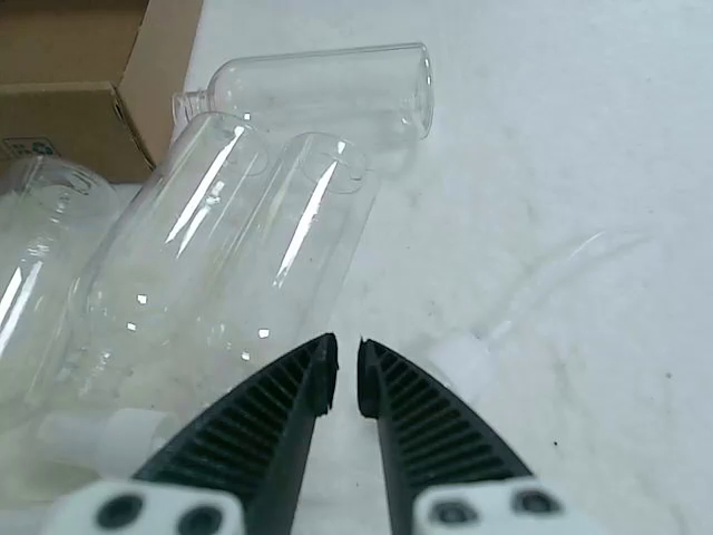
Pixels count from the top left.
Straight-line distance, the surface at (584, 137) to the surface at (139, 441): nine inches.
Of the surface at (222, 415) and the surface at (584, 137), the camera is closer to the surface at (222, 415).
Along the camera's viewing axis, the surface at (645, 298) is eight inches out.
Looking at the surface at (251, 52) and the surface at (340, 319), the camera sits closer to the surface at (340, 319).
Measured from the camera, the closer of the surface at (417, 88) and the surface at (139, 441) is the surface at (139, 441).
